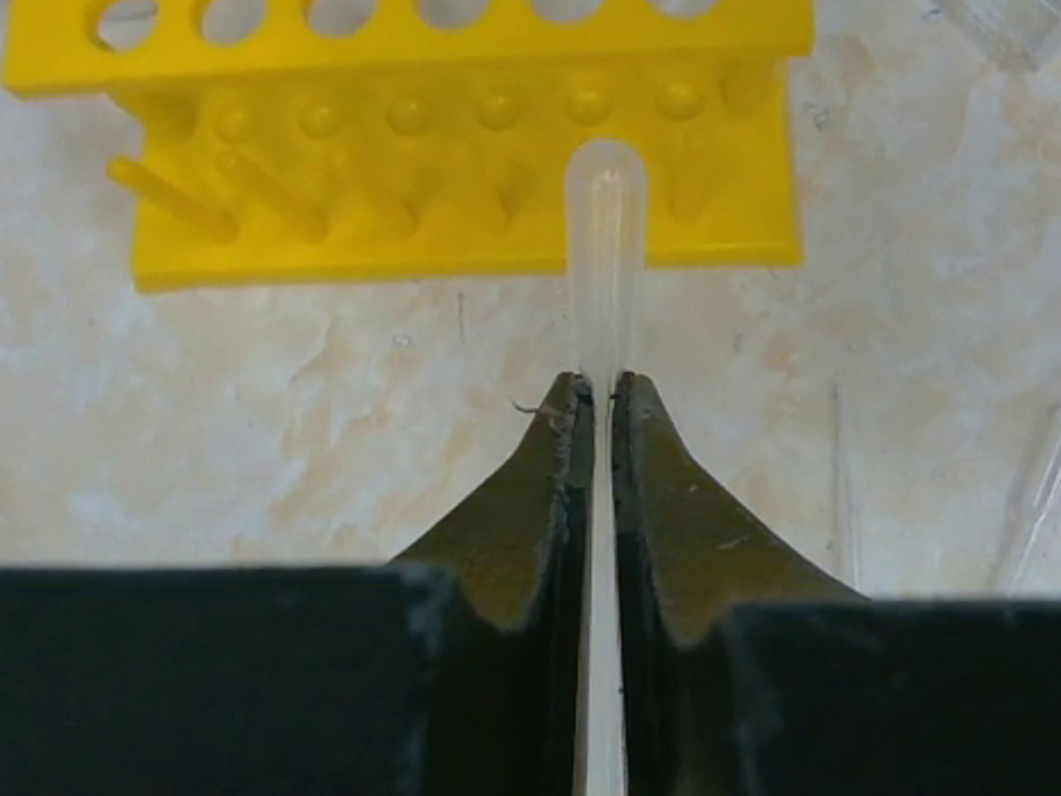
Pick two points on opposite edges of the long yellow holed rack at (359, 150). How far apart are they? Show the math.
Real size ~ 21.9 cm
Opposite edges: (134, 116), (784, 90)
Size in pixels = sqrt((784 - 134)**2 + (116 - 90)**2) = 651 px
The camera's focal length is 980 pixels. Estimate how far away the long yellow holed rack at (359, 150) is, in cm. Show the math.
Distance = focal length * real size / size in pixels = 980 * 21.9 / 651 = 33.0 cm
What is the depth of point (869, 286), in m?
0.334
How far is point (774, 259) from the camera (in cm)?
33.4
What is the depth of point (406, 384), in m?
0.338
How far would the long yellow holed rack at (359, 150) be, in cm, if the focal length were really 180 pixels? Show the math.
Distance = focal length * real size / size in pixels = 180 * 21.9 / 651 = 6.1 cm
